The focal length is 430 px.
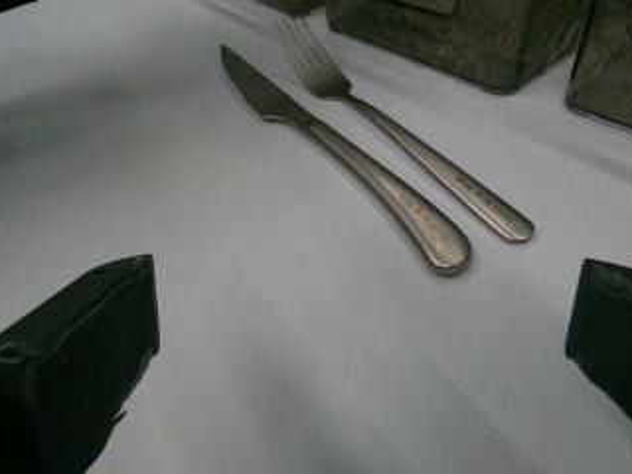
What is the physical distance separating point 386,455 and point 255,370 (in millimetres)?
48

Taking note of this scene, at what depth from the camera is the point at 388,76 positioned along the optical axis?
0.814ft

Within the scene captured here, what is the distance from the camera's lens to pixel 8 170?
24.7 centimetres

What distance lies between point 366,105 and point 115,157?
5.55 inches

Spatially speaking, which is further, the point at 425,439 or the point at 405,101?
the point at 405,101

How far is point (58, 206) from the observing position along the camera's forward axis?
21.7 cm

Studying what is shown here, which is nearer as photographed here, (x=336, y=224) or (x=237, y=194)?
(x=336, y=224)

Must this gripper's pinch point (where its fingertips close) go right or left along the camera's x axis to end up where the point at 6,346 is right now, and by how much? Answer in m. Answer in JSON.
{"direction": "left", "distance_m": 0.048}

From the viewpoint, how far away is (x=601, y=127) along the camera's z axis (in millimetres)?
191

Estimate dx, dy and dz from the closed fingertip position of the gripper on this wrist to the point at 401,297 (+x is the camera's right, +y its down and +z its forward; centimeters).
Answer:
(2.1, 1.4, 3.8)

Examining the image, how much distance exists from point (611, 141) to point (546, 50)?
6.3cm

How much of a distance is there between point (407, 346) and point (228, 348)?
6.1 cm

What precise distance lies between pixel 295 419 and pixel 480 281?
7.8cm

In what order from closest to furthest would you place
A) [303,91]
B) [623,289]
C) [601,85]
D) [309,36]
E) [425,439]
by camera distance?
[623,289], [425,439], [601,85], [303,91], [309,36]

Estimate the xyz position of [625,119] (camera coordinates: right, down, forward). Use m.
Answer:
(0.135, -0.051, 0.185)

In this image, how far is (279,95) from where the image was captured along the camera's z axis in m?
0.247

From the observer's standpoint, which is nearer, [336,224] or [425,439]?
[425,439]

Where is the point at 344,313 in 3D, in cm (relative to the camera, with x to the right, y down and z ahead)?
(1.0, 2.6, 15.0)

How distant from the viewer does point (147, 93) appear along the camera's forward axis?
282 millimetres

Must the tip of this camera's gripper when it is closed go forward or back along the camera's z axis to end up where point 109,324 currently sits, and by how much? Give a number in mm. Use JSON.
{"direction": "back", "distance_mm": 46}

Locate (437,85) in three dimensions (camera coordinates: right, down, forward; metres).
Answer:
(0.066, -0.082, 0.233)

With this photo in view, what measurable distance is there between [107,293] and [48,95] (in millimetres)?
306

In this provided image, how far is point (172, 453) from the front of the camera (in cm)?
12.8

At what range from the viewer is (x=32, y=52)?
0.368 meters

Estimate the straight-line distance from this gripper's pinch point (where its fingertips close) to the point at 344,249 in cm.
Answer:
5.6

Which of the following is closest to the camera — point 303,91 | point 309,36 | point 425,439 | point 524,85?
point 425,439

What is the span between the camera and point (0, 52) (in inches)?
14.80
